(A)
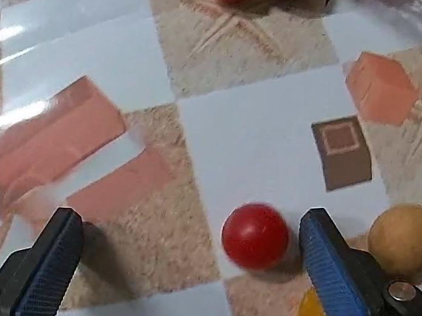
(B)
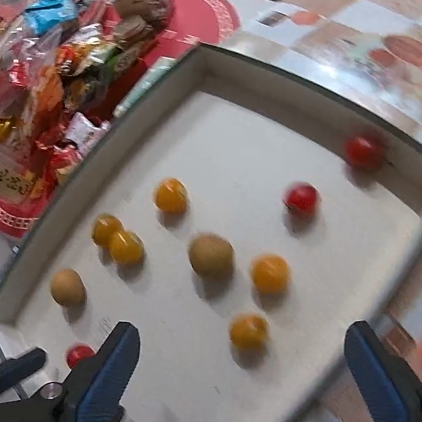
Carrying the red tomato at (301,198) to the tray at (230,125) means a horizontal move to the left in the frame.
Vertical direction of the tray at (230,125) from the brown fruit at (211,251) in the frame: up
